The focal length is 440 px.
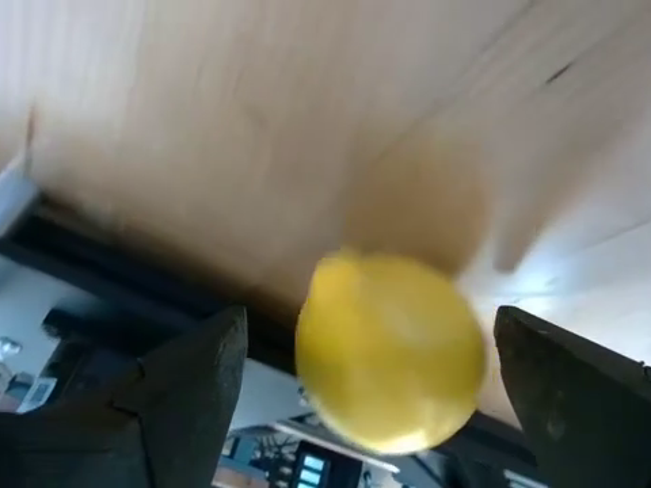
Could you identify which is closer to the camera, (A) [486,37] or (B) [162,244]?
(A) [486,37]

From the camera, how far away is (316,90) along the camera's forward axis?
0.255ft

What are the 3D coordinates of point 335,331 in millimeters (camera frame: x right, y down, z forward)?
(2, 19, 97)

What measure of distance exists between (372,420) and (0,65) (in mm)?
107

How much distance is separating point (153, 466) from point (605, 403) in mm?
70

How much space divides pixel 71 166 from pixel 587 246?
0.125 m

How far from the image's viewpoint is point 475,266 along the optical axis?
0.110 metres

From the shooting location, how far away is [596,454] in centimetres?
6.9

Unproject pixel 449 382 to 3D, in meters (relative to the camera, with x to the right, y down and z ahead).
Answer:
(0.027, 0.030, 0.094)

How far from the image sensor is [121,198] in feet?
0.387

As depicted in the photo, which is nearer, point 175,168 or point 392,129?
point 392,129

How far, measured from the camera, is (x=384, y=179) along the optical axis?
0.092 m

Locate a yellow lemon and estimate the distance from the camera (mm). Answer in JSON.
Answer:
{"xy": [391, 354], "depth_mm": 93}

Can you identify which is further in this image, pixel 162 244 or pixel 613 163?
pixel 162 244

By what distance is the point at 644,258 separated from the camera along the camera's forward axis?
0.095 meters

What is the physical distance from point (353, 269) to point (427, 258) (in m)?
0.023

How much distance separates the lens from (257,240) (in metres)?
0.120

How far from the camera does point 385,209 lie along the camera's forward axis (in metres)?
0.100
